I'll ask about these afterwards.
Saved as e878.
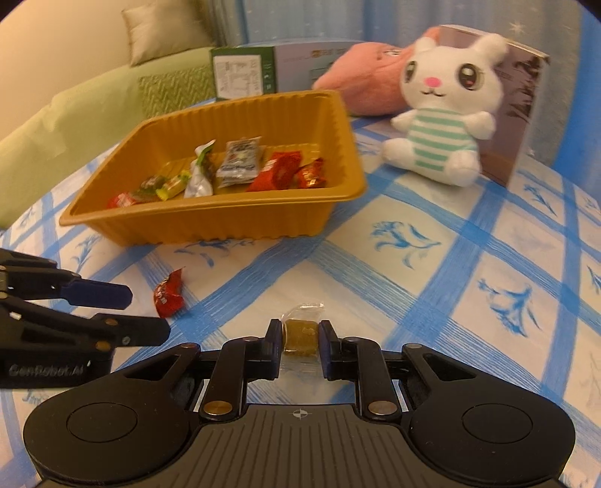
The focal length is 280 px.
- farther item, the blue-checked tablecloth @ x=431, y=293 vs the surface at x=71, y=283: The blue-checked tablecloth @ x=431, y=293.
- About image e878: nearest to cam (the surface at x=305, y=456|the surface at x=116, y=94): The surface at x=305, y=456.
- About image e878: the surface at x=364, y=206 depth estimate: 25.8 cm.
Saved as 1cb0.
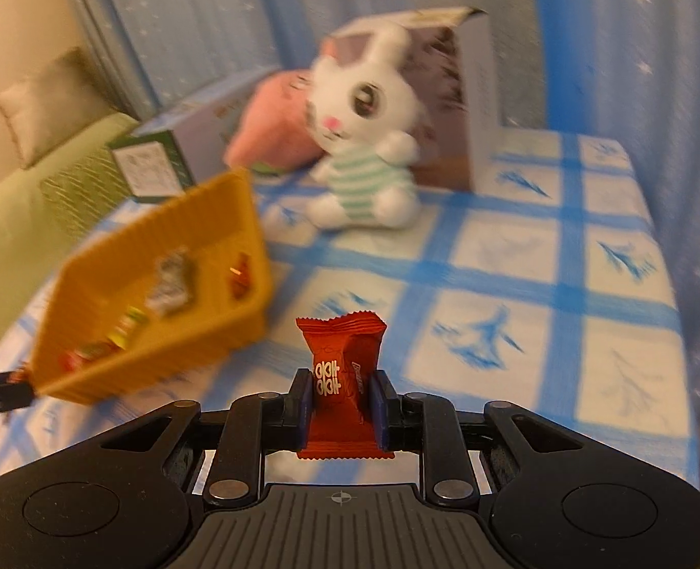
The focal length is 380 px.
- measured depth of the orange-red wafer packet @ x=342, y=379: 13.2 cm.
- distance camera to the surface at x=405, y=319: 29.3 cm.
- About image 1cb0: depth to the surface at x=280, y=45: 70.0 cm.
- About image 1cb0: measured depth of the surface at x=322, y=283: 34.2 cm.
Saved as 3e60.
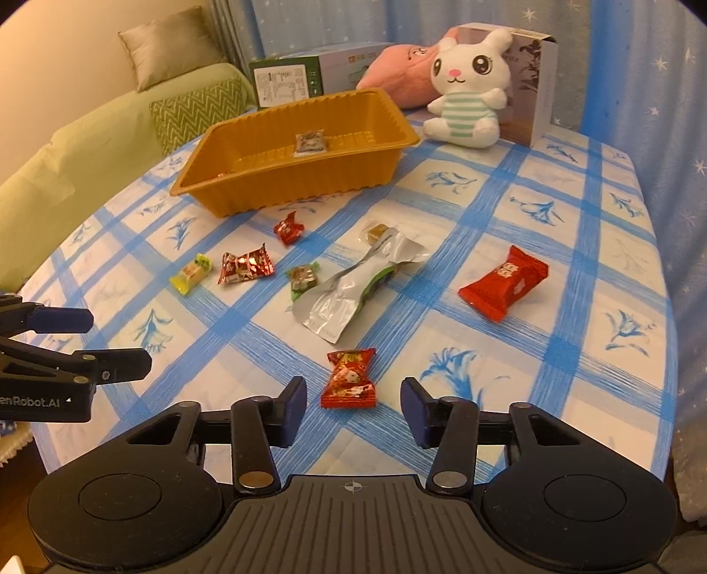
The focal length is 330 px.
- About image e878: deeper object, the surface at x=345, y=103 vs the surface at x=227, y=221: The surface at x=345, y=103.
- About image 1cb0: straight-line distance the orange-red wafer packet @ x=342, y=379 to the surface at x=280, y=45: 80.2 cm.
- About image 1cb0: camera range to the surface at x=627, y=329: 22.9 cm.
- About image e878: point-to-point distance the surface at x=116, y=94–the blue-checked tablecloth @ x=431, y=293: 141.7 cm.
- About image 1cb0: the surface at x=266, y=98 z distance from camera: 46.1 cm.
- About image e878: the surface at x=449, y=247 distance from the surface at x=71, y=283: 29.1 cm.
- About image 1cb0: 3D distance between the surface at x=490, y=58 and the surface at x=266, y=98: 28.9 cm.
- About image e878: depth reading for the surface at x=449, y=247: 21.9 cm.
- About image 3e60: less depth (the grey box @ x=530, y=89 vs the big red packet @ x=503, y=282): The big red packet.
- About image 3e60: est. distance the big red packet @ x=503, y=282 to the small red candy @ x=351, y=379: 13.0 cm.
